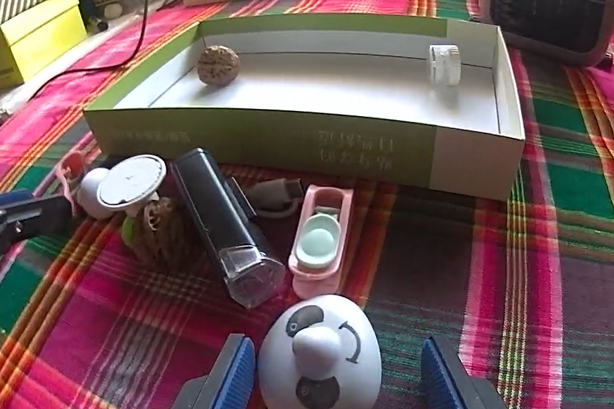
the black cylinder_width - 21 mm
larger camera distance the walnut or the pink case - the walnut
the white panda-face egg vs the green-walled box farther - the green-walled box
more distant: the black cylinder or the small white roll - the small white roll
